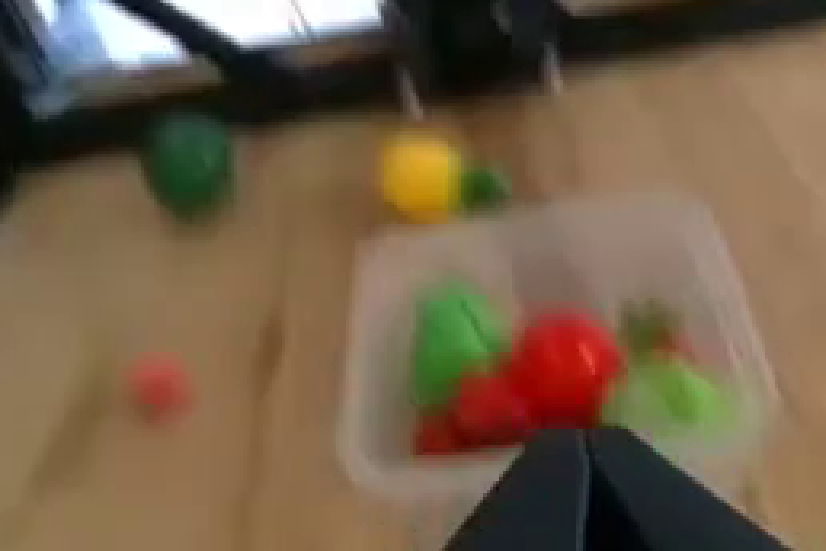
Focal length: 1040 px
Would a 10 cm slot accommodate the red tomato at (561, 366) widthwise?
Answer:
Yes
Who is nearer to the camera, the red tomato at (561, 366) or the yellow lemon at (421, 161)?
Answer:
The red tomato
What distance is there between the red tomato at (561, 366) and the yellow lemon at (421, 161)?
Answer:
21.8 cm
